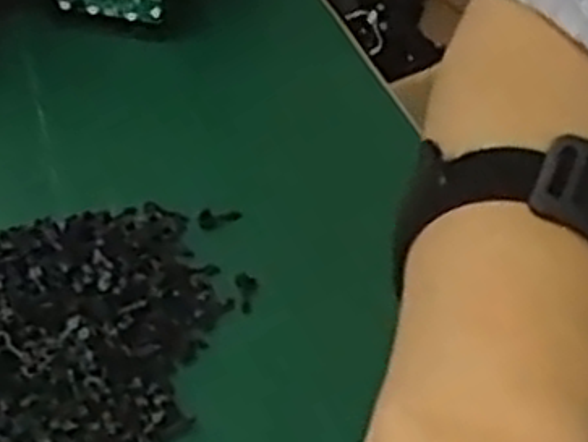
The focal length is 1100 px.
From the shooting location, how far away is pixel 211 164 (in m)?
0.564

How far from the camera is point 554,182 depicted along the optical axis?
0.975ft

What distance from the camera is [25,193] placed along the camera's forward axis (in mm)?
538

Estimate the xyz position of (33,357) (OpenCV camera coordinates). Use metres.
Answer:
(-0.087, 0.045, 0.367)

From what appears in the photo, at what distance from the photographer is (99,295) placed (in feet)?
1.249

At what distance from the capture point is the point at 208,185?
56.7 centimetres

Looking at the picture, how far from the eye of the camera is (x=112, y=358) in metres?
0.361

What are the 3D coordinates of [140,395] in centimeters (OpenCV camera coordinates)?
(-5.0, 5.6, 35.7)

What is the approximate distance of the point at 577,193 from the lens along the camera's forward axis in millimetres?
296

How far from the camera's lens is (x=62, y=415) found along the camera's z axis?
1.141 ft

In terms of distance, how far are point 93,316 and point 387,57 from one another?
0.646 metres

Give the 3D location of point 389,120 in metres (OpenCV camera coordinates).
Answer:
(0.053, -0.055, 0.600)

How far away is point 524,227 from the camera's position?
0.294 meters
